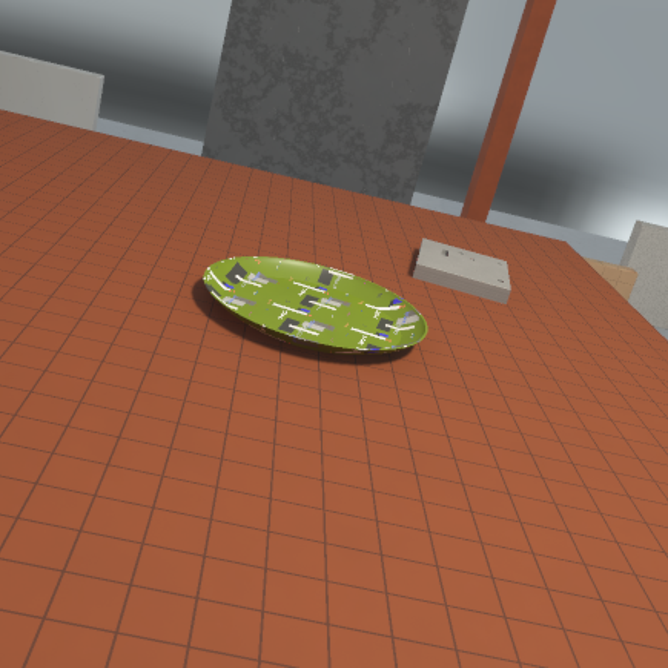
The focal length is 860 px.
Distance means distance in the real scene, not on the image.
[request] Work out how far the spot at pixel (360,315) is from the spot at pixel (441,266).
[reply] 16 cm.
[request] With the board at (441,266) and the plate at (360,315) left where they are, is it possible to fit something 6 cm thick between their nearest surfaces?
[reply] Yes.
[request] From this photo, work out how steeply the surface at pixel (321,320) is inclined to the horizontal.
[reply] 0°.
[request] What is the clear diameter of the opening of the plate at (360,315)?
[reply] 15 cm.
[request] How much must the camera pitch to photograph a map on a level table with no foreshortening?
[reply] 69°.
